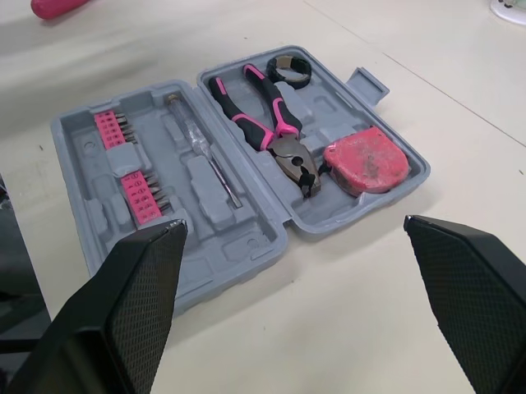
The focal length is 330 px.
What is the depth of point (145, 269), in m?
0.070
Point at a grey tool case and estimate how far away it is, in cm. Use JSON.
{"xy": [233, 242], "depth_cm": 21.8}
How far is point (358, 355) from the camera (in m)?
0.189
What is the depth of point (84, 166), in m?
0.255
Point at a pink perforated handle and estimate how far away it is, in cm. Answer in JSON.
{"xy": [143, 204], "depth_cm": 22.6}
